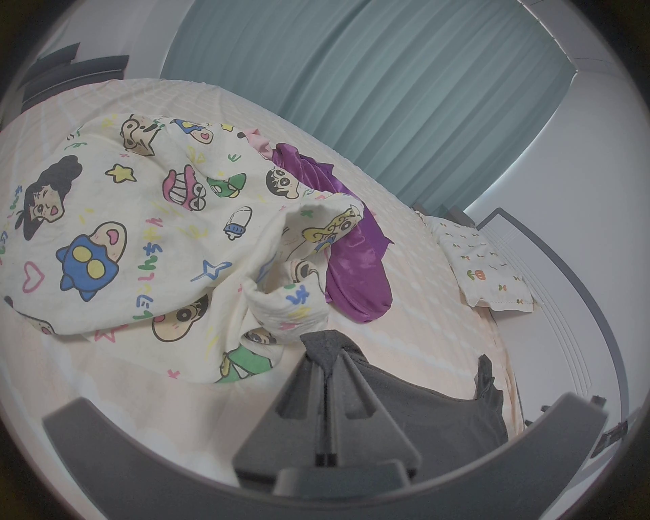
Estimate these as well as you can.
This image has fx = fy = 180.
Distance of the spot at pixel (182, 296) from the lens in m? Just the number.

0.090

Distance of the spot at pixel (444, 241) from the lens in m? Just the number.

0.731

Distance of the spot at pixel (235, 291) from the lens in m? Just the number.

0.108

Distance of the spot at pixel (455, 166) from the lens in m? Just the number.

1.057

